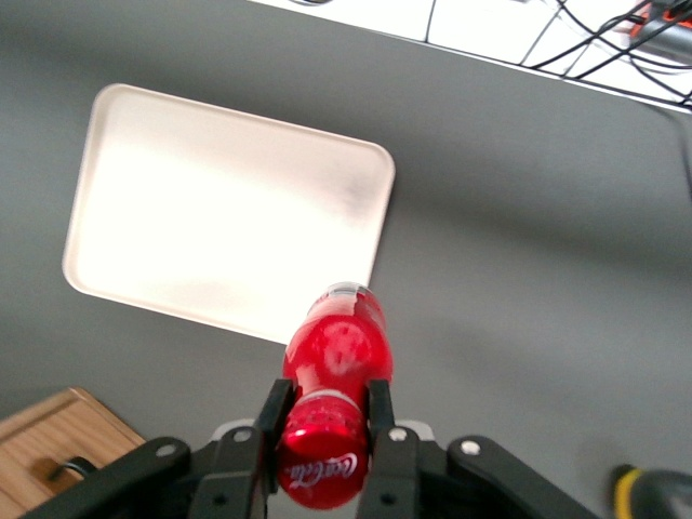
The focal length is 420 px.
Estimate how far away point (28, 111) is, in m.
0.520
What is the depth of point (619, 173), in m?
0.509
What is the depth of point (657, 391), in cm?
52.6
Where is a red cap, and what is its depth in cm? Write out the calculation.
Pixel: (322, 446)
Edge pixels: (278, 450), (367, 450)
Size in pixels = 367 - 278 = 89 px
Actual size ≈ 2.5 cm
Depth = focal length × actual size / size in pixels = 420 × 2.5 / 89 = 11.8 cm
